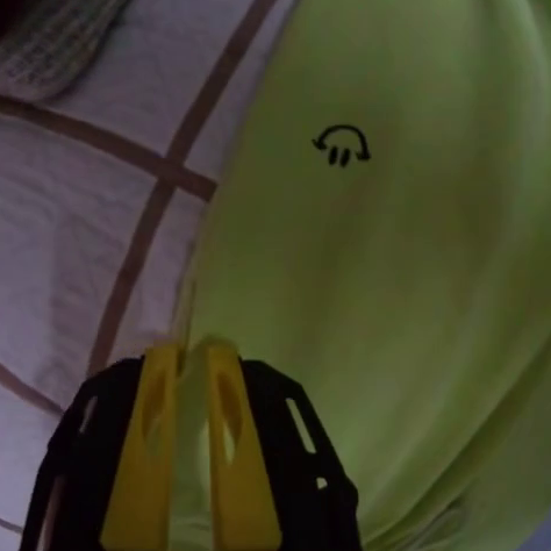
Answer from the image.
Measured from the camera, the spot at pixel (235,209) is 180 mm away.
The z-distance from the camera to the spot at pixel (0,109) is 159 mm.
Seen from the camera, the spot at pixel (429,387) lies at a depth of 202 mm.
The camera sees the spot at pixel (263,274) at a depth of 184 mm.
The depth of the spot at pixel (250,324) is 187 mm.
